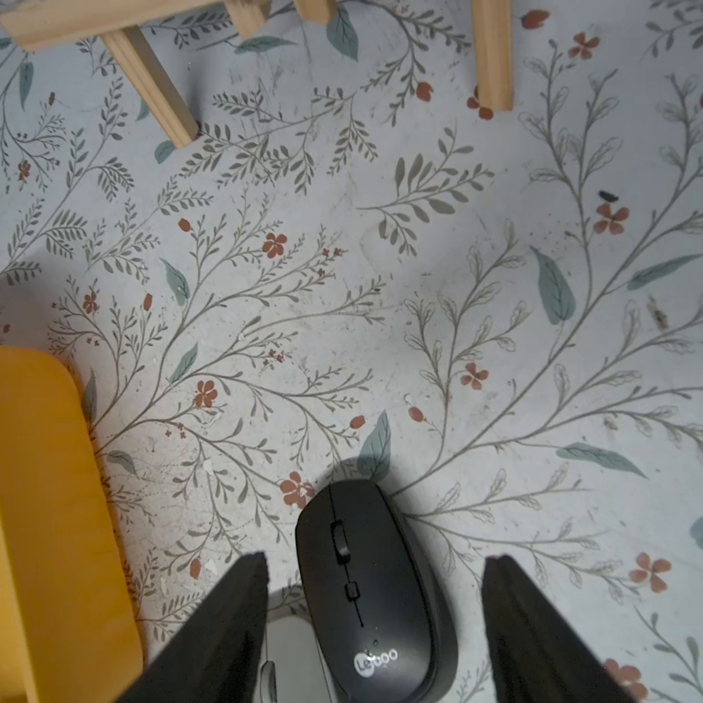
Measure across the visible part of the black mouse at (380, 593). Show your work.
Physical size ~ 6.2 cm
Edge pixels: (312, 620), (432, 573)
Size in the image = sqrt((432 - 312)**2 + (620 - 573)**2) = 129 px
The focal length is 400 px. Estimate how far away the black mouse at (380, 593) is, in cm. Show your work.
Depth = focal length * physical size / size in the image = 400 * 6.2 / 129 = 19.2 cm
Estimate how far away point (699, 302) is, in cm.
17.2
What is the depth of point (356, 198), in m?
0.220
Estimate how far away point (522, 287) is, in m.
0.193
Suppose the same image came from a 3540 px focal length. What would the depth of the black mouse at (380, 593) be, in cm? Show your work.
Depth = focal length * physical size / size in the image = 3540 * 6.2 / 129 = 170.1 cm
